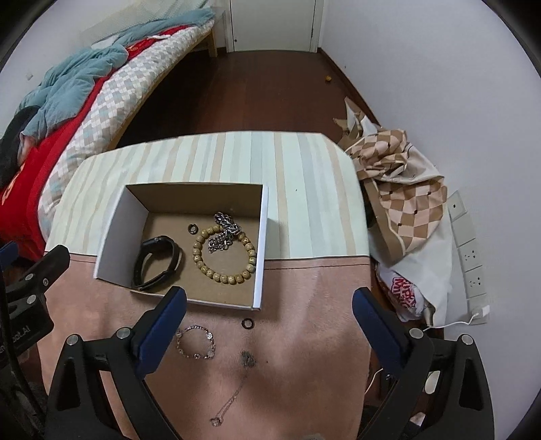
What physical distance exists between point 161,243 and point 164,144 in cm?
21.4

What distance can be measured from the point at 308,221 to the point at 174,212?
0.18 metres

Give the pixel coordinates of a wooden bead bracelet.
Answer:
[222, 257]

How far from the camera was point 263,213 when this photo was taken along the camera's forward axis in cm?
19.1

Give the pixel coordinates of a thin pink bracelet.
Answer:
[196,342]

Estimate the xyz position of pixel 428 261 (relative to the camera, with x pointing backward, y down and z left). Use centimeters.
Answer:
(-50.6, 9.8, -49.9)

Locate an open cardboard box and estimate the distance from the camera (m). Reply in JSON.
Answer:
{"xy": [260, 257], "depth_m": 0.175}

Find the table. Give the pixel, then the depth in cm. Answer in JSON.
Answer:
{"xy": [304, 189], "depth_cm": 28.7}

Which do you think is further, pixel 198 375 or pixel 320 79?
pixel 320 79

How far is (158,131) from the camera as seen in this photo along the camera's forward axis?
99.3cm

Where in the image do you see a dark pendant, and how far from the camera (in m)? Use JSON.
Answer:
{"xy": [247, 358], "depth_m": 0.200}

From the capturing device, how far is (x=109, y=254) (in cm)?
18.5

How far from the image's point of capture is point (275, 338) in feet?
0.69

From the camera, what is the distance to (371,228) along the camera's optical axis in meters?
0.66

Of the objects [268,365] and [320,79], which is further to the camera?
[320,79]

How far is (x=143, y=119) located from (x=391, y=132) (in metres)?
1.40

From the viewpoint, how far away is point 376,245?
639 millimetres

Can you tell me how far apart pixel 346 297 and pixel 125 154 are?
453mm

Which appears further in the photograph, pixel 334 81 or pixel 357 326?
pixel 334 81

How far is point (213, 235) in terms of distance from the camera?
25.7 cm

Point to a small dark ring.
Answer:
(192, 229)

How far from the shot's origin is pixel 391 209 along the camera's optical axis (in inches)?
22.12

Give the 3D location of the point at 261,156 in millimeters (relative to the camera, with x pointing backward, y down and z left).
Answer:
(-312, -116, 11)
